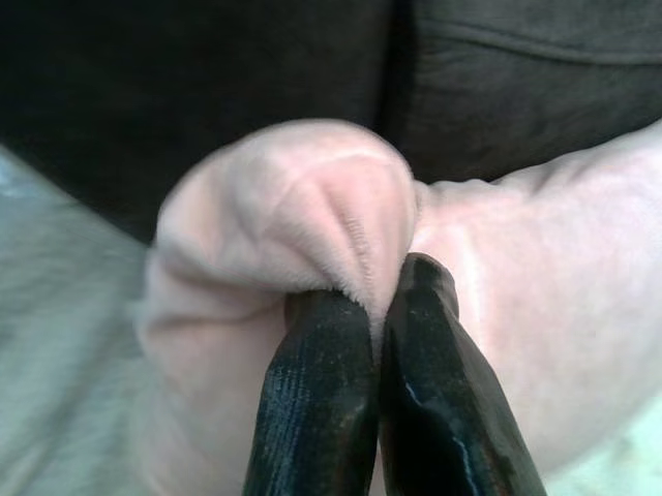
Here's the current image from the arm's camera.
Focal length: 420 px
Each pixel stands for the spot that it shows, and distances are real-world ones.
Straight-line distance, pixel (590, 166) to pixel (539, 81): 50 millimetres.
Straight-line distance, pixel (239, 265) to pixel (366, 260): 28 millimetres.
Straight-line distance, pixel (439, 331) to pixel (627, 288): 130 millimetres.
For pixel (539, 81) versus pixel (239, 265), closer to the camera is pixel (239, 265).
From the camera's viewpoint, the farther of pixel (627, 288) and pixel (294, 214) is pixel (627, 288).
